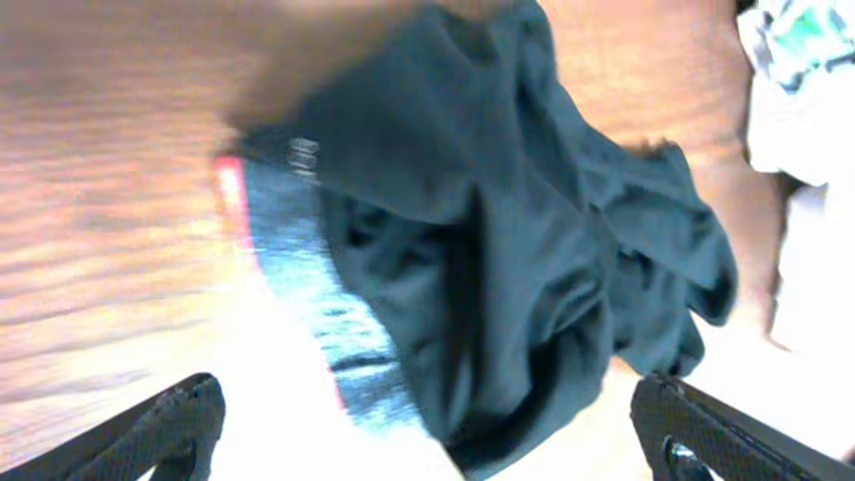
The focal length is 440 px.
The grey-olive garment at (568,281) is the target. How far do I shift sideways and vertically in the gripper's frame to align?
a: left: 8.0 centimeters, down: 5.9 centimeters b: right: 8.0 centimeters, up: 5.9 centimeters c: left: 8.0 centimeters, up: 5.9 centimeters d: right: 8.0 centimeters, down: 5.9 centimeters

d

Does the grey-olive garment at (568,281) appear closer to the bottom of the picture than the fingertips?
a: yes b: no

b

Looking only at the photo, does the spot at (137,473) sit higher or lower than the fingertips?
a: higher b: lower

b

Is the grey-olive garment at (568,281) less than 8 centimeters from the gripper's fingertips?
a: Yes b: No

b

